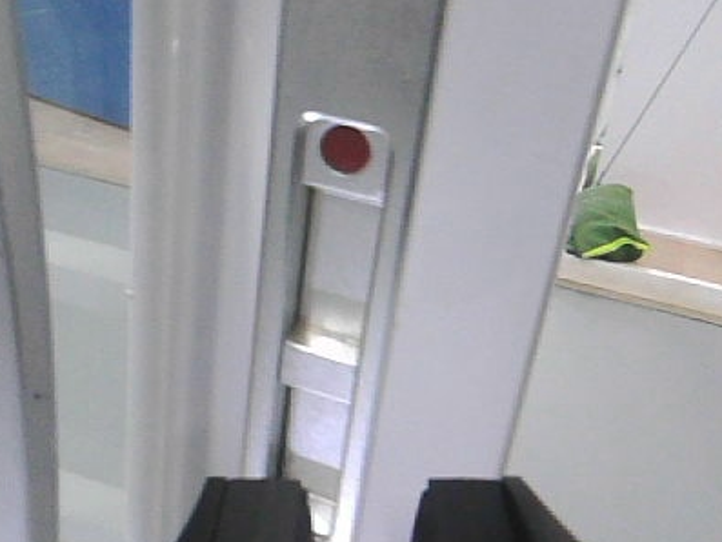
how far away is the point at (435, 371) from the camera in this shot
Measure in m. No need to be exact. Roughly 0.24 m.
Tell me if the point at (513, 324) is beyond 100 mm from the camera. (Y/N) Y.
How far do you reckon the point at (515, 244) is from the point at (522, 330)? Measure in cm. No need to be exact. Roughly 2 cm.
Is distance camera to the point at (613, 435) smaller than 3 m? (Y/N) Y.
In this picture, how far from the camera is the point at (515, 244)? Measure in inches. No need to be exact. Roughly 9 in.
